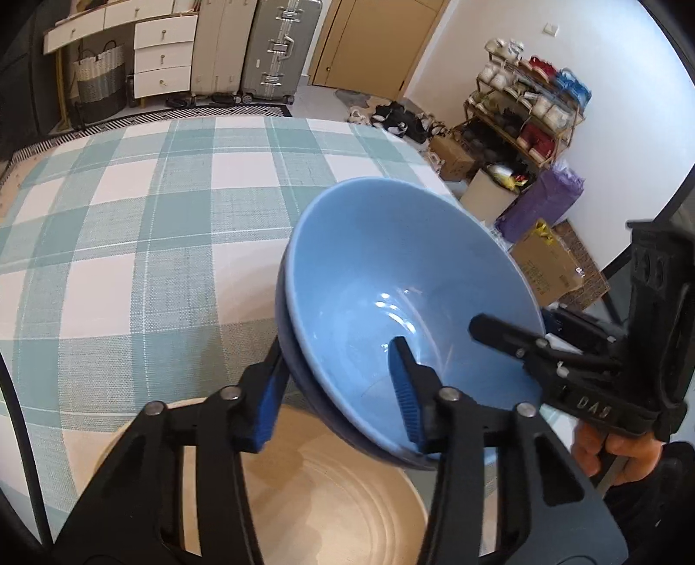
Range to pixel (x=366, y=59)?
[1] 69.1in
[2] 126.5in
1
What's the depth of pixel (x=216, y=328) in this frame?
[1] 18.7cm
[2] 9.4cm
1
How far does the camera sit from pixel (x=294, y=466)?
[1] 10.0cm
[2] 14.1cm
2
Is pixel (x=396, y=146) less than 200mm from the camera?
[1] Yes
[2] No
2
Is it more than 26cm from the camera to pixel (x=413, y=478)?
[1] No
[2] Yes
1
